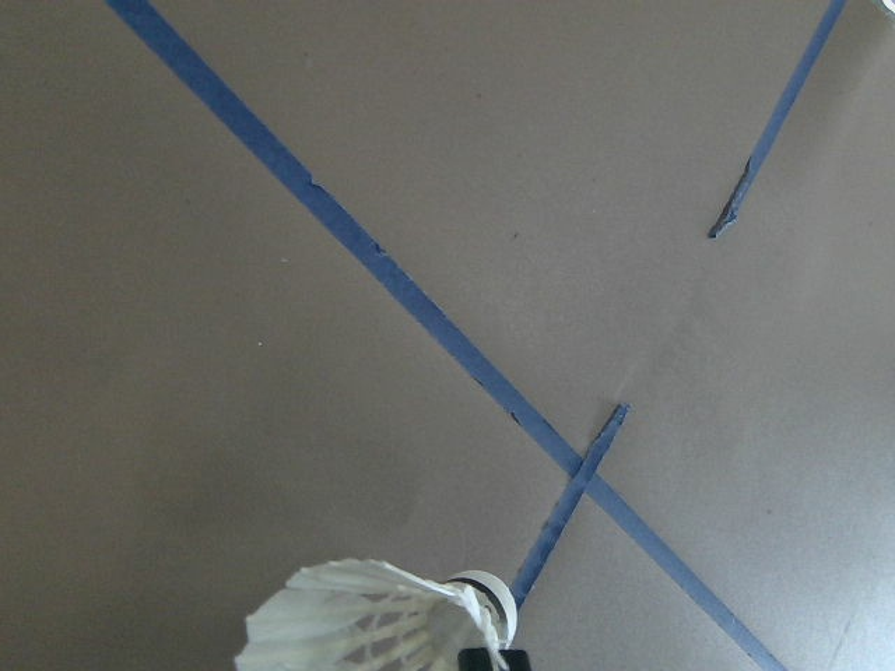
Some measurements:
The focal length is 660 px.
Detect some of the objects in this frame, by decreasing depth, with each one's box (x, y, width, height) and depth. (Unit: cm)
1. blue tape: [510, 405, 119, 203], 28.7 cm
2. blue tape: [106, 0, 679, 671], 21.5 cm

